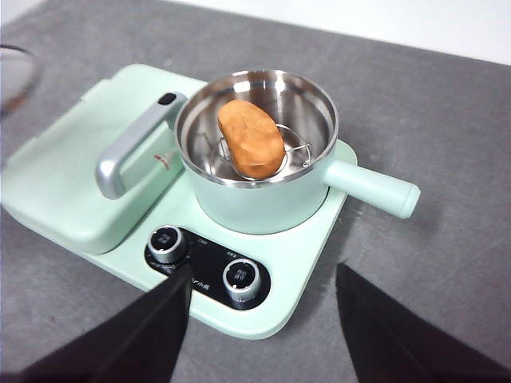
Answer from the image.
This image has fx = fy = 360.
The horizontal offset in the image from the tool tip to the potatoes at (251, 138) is 1 cm to the left.
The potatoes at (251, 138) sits 34 cm from the camera.
